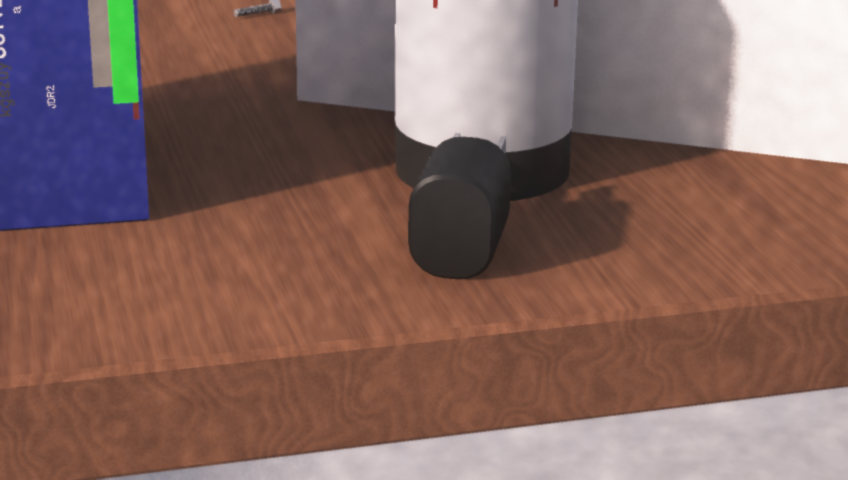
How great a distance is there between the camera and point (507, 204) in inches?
18.71

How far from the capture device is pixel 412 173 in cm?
51.7

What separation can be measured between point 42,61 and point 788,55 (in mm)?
216

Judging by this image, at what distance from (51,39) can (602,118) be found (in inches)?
6.97

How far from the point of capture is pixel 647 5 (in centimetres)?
54.0

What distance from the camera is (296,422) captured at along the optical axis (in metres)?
0.433

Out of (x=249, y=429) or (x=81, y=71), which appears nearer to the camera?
(x=249, y=429)

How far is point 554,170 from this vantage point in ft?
1.690

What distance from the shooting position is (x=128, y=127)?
1.580 ft

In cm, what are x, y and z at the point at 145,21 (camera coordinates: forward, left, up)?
(66.4, 10.2, 8.0)

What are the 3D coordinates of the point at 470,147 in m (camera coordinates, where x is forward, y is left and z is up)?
(0.468, -0.012, 0.024)

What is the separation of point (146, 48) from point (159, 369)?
0.240m

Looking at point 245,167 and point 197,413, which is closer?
point 197,413

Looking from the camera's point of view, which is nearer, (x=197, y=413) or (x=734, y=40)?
(x=197, y=413)

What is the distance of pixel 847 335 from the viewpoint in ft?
1.526

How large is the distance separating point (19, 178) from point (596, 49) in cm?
17.9

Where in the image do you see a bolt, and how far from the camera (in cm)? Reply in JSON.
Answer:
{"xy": [270, 7], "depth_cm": 67.3}

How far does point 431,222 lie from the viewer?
45.6 centimetres
